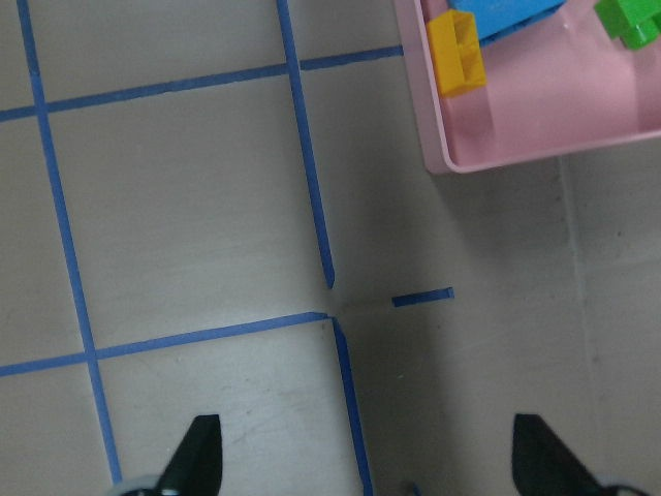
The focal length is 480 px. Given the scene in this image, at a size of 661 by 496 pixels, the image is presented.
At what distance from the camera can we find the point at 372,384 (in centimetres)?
47.1

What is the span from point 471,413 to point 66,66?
51.2cm

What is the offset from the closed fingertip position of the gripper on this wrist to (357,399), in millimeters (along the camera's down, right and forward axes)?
(89, 12, 311)

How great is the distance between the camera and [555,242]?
1.531 feet

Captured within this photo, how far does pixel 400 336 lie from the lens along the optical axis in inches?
18.45

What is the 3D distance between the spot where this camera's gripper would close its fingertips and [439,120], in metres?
0.26

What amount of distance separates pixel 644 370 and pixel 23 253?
2.029 ft

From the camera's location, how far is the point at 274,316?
1.527ft

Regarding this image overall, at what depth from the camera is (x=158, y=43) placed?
17.68 inches

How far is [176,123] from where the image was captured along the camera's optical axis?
454 millimetres

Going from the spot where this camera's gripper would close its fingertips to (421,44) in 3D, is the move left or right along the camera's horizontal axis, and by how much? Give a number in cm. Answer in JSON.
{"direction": "right", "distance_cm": 5.6}

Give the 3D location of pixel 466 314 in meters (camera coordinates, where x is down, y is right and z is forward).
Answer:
(0.063, 0.130, 0.469)

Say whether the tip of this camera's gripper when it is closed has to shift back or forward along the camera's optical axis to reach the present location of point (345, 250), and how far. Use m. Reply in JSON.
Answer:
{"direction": "forward", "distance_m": 0.303}

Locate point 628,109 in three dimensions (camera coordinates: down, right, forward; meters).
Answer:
(-0.135, 0.283, 0.458)

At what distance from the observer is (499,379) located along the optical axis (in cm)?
47.3

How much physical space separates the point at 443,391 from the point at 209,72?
381 mm

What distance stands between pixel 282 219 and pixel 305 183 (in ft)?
0.13

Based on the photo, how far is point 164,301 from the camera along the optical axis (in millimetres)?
462

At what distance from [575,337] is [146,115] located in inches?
18.43

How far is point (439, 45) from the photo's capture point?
402 mm

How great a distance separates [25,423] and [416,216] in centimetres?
43.1

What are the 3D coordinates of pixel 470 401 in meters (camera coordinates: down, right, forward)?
(0.150, 0.136, 0.473)
